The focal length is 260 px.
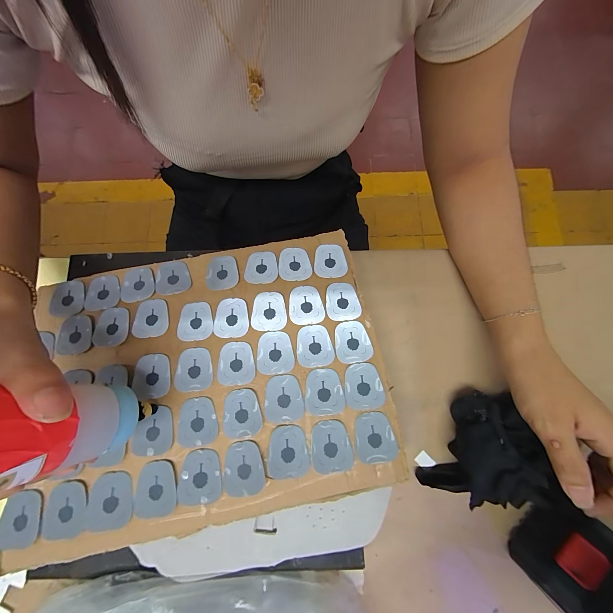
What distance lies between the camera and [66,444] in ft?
0.460

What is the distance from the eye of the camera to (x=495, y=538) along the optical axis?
0.256 m

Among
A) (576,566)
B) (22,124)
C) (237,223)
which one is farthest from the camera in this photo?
(237,223)

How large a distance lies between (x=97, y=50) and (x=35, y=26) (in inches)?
1.47

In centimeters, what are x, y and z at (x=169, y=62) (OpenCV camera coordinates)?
(-9.5, -16.8, 17.8)

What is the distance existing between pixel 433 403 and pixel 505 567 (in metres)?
0.162

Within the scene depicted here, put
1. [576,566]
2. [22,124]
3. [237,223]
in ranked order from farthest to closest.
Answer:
[237,223], [22,124], [576,566]

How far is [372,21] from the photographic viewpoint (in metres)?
0.174

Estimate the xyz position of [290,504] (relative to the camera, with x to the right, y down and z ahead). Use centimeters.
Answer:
(-1.3, 15.9, 20.6)

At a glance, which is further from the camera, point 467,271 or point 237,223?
point 237,223

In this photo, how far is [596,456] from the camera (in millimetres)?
202

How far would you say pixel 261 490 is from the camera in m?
0.205

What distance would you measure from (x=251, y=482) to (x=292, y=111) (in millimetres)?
309

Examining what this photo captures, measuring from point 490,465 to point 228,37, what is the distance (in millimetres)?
376

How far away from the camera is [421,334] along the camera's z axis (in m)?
0.289

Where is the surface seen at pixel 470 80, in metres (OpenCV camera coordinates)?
(0.151, -0.207, 0.237)

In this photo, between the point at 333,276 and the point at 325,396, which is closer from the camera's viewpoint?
the point at 325,396

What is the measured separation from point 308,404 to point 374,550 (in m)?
0.169

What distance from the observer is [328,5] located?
162 mm

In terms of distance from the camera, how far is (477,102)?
0.808 ft

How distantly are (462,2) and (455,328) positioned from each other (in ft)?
0.857

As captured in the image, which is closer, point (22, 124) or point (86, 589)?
point (86, 589)

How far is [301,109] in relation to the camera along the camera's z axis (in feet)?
0.719
